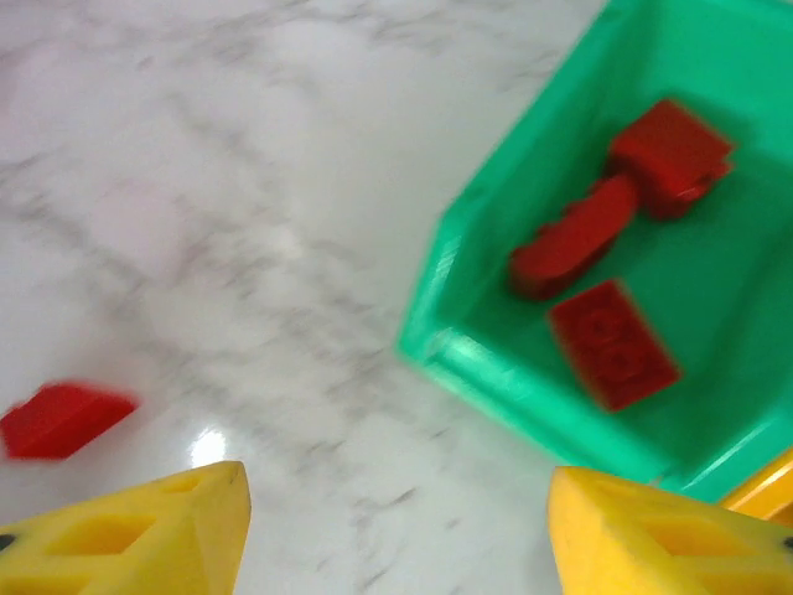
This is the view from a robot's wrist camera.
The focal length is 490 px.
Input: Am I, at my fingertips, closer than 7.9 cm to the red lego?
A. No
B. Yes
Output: A
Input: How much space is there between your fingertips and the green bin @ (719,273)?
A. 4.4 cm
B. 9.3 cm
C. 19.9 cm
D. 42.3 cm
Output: C
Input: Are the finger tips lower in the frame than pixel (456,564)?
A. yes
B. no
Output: B
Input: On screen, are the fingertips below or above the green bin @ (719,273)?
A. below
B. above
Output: A
